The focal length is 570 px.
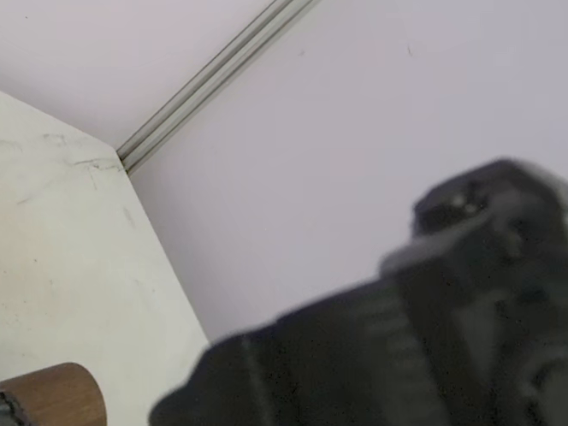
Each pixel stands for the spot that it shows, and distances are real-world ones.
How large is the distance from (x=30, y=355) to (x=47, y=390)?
0.147m

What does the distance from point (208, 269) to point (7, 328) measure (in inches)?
15.98

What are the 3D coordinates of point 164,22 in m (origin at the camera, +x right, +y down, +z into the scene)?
(-0.154, -0.231, 0.718)

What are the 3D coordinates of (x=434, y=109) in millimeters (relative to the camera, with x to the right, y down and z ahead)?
(166, -118, 739)

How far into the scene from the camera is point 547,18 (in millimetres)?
715

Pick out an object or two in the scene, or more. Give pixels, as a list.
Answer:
- held watch (559, 412)

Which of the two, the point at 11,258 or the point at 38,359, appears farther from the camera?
the point at 11,258

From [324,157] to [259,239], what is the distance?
130 mm

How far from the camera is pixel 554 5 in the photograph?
714 mm

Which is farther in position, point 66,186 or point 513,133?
point 513,133

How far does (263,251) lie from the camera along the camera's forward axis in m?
0.781

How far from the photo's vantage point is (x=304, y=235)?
766mm

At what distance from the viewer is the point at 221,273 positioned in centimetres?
79.6

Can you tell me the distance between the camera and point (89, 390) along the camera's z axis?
320mm

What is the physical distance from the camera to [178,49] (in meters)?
0.771

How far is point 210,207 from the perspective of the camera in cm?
82.0

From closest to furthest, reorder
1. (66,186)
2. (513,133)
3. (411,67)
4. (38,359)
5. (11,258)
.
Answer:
(38,359)
(11,258)
(66,186)
(513,133)
(411,67)

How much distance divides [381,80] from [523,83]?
14.7 centimetres
